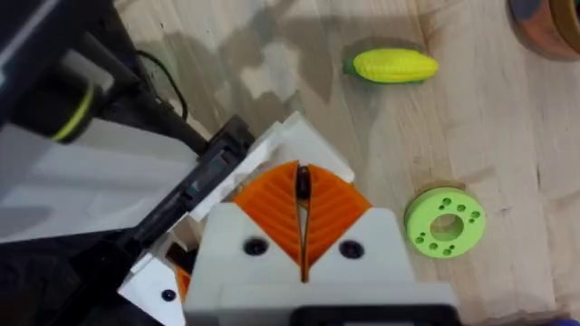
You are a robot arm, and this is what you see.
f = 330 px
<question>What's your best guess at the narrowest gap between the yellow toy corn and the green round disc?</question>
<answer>4.8 inches</answer>
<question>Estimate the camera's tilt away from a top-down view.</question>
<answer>19°</answer>
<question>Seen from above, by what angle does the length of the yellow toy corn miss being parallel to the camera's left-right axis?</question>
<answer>1°</answer>
